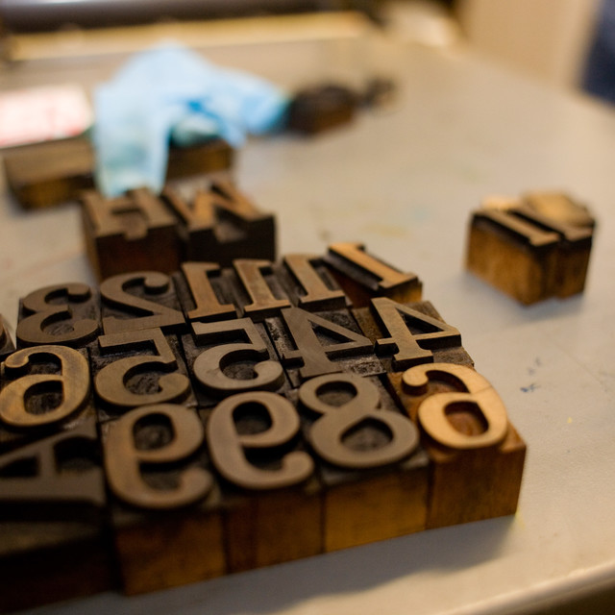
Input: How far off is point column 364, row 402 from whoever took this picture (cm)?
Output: 26.1 cm.
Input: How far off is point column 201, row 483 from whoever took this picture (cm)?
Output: 24.2 cm.
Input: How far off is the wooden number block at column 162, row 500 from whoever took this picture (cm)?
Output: 23.9 cm.
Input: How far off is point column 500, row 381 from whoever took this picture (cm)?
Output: 30.5 cm.
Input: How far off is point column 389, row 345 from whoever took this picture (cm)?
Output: 27.9 cm.
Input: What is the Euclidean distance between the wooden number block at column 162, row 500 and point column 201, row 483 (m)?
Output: Roughly 0.010 m in a straight line.
